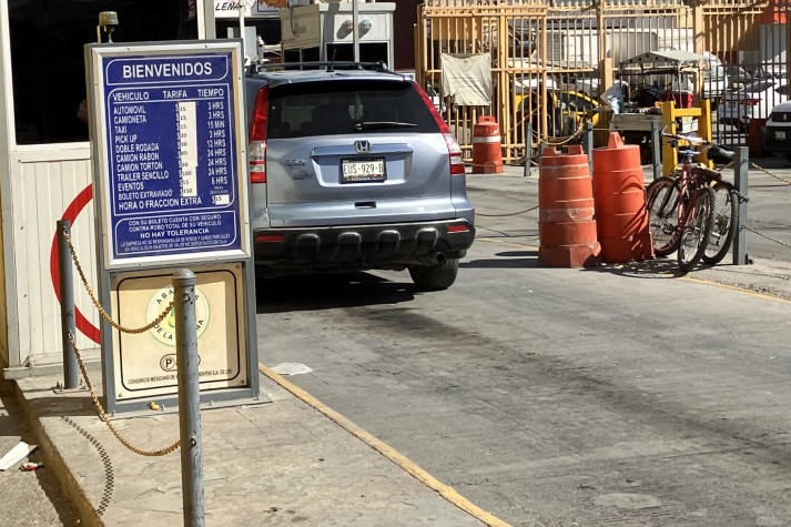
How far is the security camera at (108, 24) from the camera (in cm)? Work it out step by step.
Edge pixels: (110, 10), (107, 42)
Actual size ≈ 16.9 cm
Apparent size = √((110 − 107)² + (42 − 10)²) = 32 px
Focal length ≈ 1310 px
Depth = focal length × actual size ÷ apparent size = 1310 × 16.9 ÷ 32 = 691.8 cm
